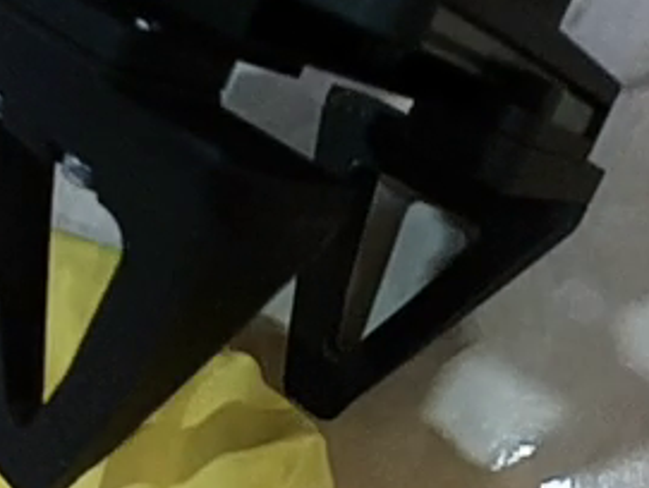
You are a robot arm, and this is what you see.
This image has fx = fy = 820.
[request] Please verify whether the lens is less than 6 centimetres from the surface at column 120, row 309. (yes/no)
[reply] No.
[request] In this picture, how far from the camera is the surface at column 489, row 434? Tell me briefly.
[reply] It's about 18 centimetres away.
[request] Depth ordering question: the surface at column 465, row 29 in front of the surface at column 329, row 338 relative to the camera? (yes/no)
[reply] Yes.
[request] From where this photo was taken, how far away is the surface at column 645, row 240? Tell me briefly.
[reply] That's 18 centimetres.
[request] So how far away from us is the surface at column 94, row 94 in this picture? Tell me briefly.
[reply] About 8 centimetres.
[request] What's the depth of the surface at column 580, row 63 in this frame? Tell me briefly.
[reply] That's 13 centimetres.
